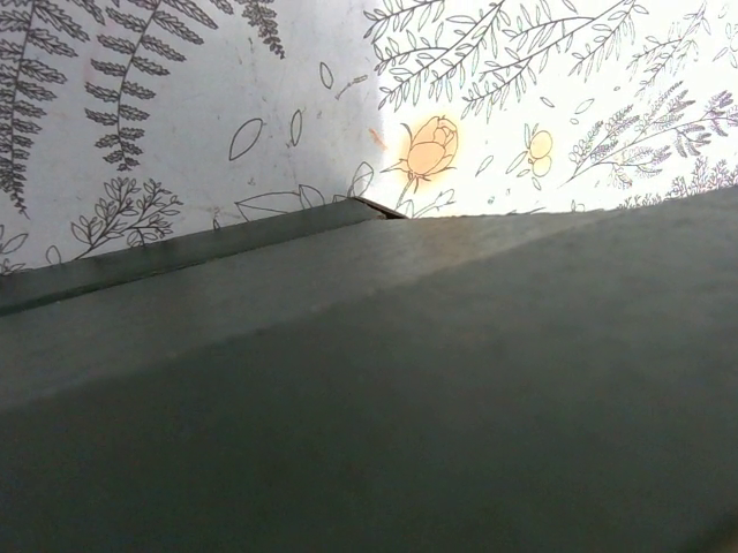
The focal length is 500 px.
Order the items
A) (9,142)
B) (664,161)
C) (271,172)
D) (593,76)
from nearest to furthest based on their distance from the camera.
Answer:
(9,142), (271,172), (593,76), (664,161)

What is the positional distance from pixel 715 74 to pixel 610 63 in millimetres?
64

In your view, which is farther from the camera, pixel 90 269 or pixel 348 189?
pixel 348 189

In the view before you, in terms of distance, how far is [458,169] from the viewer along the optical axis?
0.158m

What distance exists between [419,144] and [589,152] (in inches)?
2.94

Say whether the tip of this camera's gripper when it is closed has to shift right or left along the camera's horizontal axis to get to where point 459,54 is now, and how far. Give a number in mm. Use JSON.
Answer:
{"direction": "right", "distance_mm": 18}

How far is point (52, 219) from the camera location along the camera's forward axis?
114 millimetres

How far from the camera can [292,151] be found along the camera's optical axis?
13.2 centimetres

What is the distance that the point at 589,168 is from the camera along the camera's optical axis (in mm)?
184

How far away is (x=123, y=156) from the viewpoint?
4.55 inches

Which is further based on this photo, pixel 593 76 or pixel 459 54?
pixel 593 76

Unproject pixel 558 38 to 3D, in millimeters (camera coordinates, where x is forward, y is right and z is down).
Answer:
(155, 60, -76)

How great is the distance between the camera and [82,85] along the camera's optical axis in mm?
107

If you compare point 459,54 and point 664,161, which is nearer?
point 459,54

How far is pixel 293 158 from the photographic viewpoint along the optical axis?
0.133 meters

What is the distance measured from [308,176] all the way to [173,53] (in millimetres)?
42

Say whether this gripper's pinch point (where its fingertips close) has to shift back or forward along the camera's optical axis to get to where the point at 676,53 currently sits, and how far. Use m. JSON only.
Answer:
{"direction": "forward", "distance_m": 0.032}

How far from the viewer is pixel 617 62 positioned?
0.557 ft

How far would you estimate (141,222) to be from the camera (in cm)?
12.3

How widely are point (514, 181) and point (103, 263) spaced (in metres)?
0.127

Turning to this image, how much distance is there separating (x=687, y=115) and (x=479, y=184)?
107 mm

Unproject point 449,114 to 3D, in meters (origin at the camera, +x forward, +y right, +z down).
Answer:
(0.148, 0.024, -0.048)

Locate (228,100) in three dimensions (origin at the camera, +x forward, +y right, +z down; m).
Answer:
(0.121, -0.033, -0.042)

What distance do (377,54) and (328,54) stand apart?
0.046ft

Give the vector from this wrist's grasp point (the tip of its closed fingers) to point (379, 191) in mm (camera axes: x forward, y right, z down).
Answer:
(0, -4, -45)

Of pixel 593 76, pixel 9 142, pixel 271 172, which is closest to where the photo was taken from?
pixel 9 142

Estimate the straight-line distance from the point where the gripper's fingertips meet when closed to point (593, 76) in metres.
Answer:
0.115
